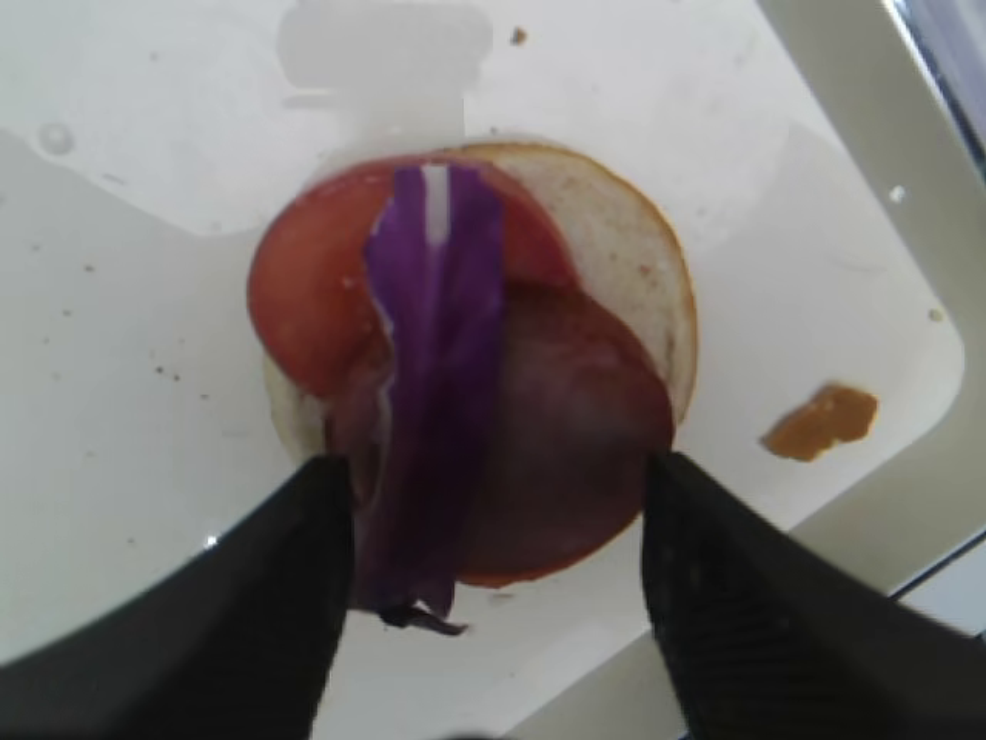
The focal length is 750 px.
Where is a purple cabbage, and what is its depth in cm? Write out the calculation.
Position in the image: (436, 242)
Edges: (385, 397), (496, 400)
Apparent span = √((496 − 385)² + (400 − 397)²) = 111 px
True span ≈ 1.8 cm
Depth = focal length × true span ÷ apparent span = 750 × 1.8 ÷ 111 = 12.2 cm
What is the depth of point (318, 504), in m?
0.10
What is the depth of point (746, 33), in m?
0.14
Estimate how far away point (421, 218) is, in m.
0.11
